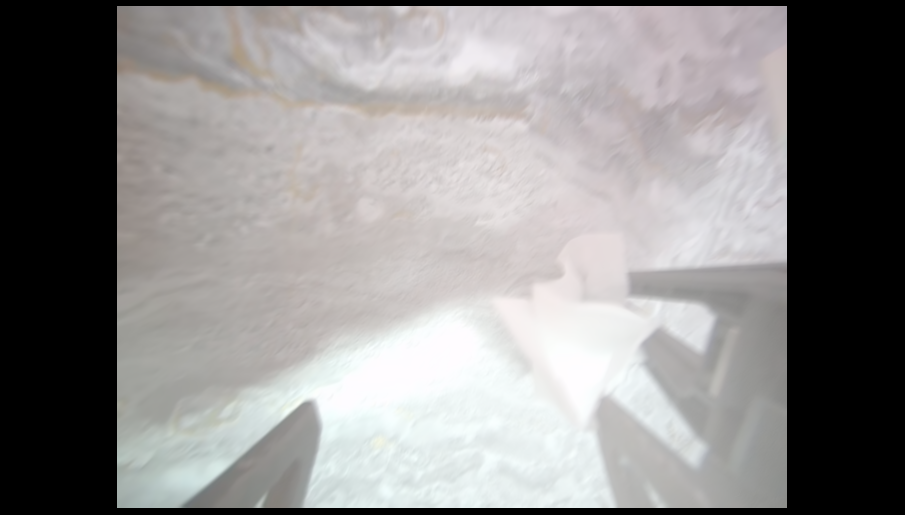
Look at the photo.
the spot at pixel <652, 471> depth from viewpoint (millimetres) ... 68
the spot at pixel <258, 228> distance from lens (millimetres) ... 106
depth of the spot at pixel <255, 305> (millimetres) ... 109
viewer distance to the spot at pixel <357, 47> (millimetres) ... 108
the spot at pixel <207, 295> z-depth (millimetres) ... 103
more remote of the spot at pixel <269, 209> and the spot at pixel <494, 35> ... spot at pixel <494, 35>
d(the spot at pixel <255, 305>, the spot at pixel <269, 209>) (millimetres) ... 35
